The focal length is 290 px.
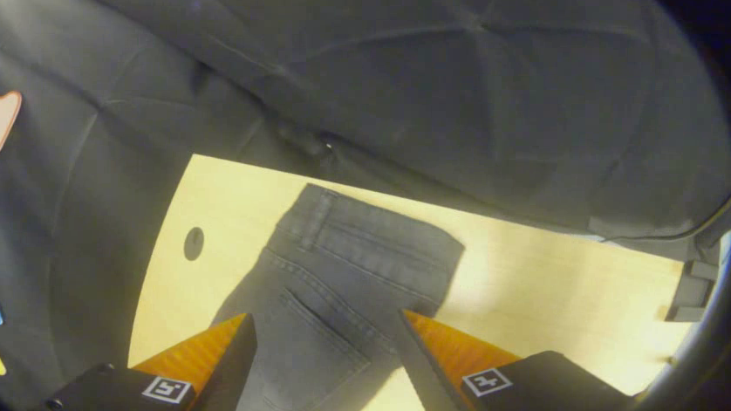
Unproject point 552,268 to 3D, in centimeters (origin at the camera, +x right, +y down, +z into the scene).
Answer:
(13.2, 4.8, 15.8)

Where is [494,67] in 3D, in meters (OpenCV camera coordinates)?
(0.191, -0.215, 0.322)

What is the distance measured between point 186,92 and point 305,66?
0.289m

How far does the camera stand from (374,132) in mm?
571

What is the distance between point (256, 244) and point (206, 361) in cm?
23.2

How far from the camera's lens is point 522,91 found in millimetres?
341

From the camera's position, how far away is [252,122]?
2.186ft

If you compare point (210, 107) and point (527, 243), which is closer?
point (527, 243)

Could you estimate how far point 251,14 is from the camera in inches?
12.17

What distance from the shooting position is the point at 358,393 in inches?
6.95

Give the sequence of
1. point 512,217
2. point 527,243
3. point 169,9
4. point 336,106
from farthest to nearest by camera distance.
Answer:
point 512,217 > point 336,106 > point 169,9 > point 527,243

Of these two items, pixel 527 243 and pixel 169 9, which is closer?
pixel 527 243

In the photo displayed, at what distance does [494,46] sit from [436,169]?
14.89 inches

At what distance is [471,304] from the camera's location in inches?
6.95

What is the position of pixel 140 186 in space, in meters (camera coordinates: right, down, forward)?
(-0.465, -0.045, 0.445)

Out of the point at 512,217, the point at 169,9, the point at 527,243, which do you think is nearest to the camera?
the point at 527,243

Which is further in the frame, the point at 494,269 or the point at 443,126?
the point at 443,126

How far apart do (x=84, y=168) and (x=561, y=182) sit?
992 mm

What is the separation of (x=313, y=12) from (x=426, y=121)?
0.966ft

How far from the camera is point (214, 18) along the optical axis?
31.5 cm

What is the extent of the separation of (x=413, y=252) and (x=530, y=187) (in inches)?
20.58

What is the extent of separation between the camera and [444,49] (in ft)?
1.053

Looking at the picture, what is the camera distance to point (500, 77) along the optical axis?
335mm
